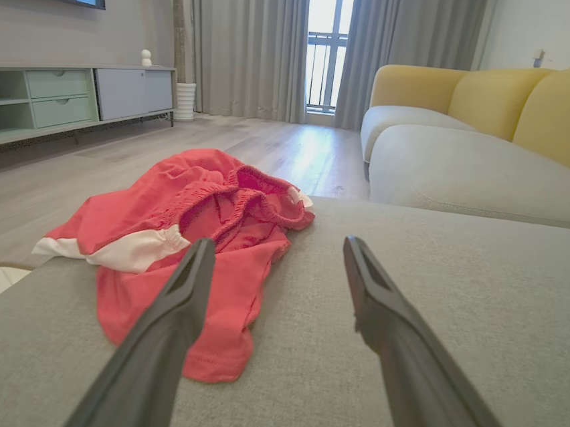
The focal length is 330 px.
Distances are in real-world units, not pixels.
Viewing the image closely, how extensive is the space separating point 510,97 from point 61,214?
2.06 m

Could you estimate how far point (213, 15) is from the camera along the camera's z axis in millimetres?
3592

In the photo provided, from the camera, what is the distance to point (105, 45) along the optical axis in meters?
2.51

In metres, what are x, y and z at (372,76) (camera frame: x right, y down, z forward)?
(0.923, -1.455, 3.504)

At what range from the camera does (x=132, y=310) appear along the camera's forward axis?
21.5 centimetres

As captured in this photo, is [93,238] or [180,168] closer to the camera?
[93,238]

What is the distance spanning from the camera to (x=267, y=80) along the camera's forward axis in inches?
147.24

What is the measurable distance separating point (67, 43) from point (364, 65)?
270.5 centimetres

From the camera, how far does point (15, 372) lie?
19.8cm

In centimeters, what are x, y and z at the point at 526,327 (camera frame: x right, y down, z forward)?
(18.8, 8.8, 25.0)

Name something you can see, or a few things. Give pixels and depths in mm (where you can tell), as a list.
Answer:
- bright window (327, 33)
- gathered waistband (243, 201): 308 mm

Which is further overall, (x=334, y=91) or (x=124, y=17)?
(x=334, y=91)

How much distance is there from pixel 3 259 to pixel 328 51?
360.3 cm

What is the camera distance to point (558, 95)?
1.24 m

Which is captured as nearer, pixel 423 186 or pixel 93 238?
pixel 93 238

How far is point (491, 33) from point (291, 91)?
6.381 ft

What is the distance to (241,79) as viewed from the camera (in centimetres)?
378.2

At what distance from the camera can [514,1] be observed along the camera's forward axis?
2.45m
